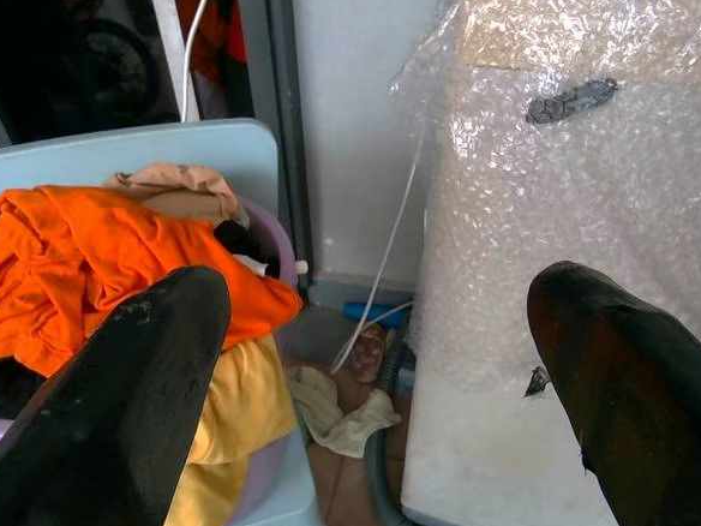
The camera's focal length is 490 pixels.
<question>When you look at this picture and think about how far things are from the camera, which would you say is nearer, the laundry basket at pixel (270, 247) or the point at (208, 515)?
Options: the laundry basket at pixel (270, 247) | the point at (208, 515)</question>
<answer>the point at (208, 515)</answer>
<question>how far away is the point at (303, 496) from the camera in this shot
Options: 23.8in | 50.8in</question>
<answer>23.8in</answer>
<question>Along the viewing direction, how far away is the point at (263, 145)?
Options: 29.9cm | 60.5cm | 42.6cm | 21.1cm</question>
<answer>60.5cm</answer>
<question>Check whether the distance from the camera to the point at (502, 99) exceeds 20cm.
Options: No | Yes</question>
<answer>Yes</answer>
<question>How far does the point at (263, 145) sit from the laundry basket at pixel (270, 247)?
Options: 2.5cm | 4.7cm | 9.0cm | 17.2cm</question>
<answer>17.2cm</answer>
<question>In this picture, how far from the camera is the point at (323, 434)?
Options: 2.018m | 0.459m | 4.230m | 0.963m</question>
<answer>0.963m</answer>
